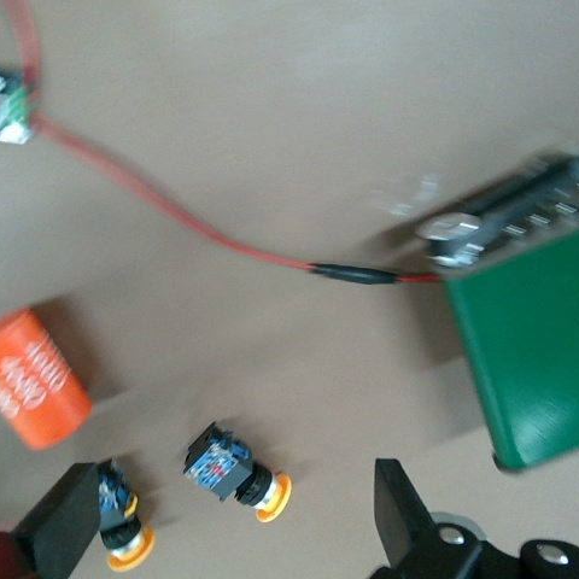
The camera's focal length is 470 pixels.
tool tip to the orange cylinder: 18.5 centimeters
